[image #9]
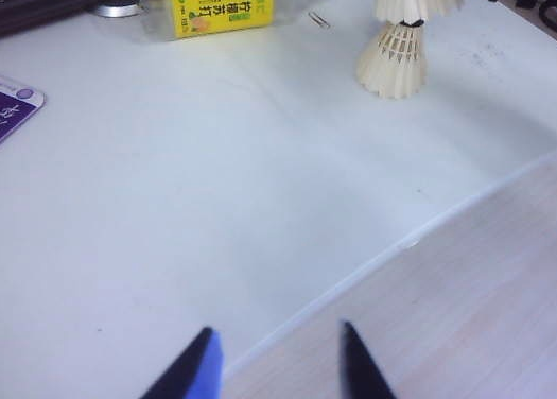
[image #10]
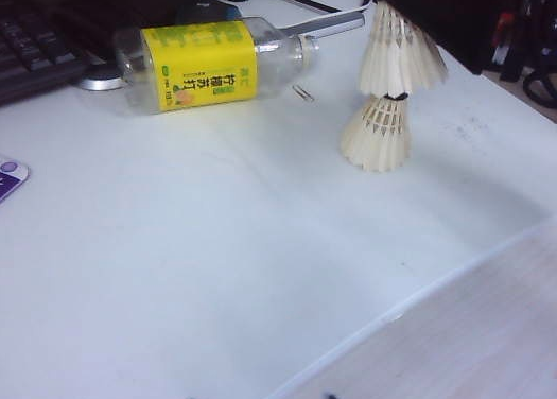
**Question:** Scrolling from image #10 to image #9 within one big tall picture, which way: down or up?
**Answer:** down

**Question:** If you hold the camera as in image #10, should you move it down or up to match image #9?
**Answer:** down

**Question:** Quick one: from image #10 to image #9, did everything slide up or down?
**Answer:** up

